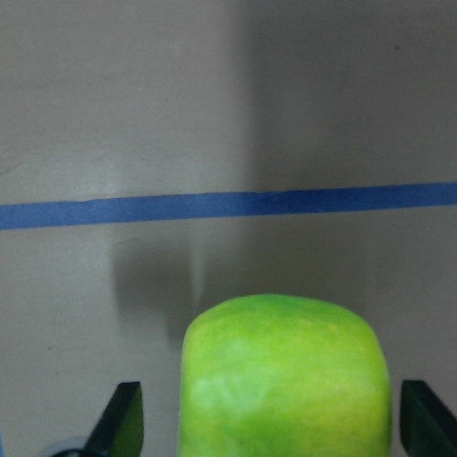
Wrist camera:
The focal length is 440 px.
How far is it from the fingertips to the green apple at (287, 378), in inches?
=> 1.5 inches.
